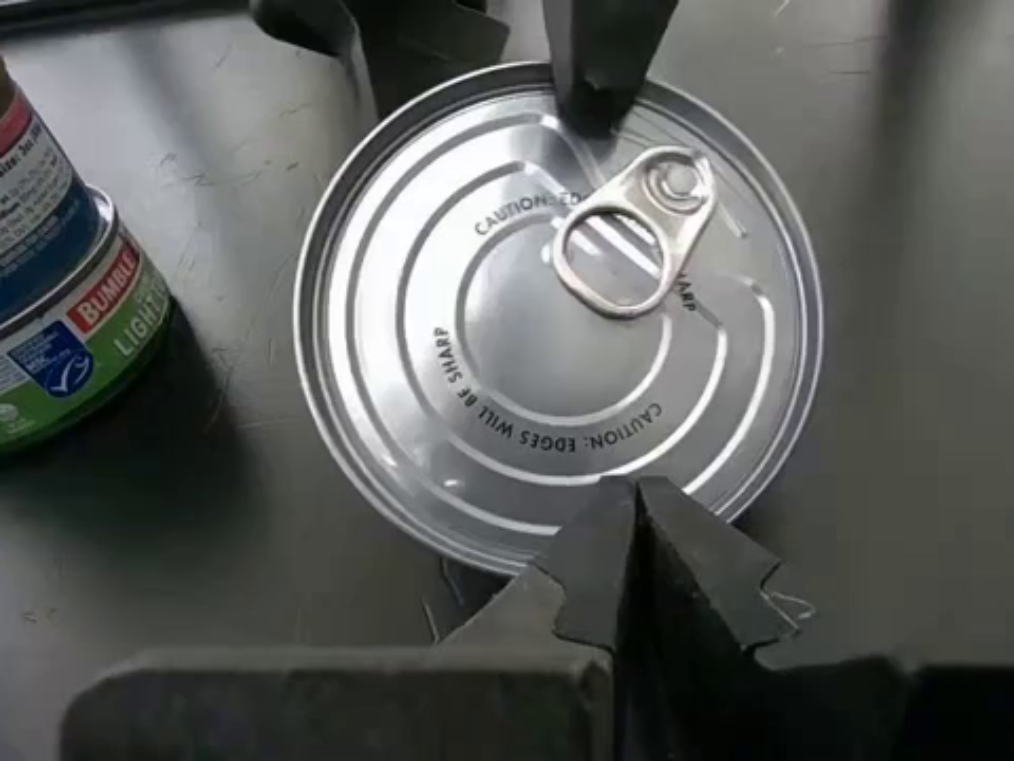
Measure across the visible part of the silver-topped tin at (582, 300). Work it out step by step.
True size: about 9.3 cm
Edge pixels: (301, 369), (810, 245)
Size in the image = sqrt((810 - 301)^2 + (369 - 245)^2) = 524 px
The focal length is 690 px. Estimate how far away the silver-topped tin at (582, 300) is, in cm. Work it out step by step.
Distance from the camera = focal length * true size / size in the image = 690 * 9.3 / 524 = 12.2 cm
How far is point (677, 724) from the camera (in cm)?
8.2
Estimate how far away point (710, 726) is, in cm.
6.9
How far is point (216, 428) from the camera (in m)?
0.17
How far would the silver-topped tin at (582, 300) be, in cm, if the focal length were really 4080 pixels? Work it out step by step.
Distance from the camera = focal length * true size / size in the image = 4080 * 9.3 / 524 = 72.4 cm
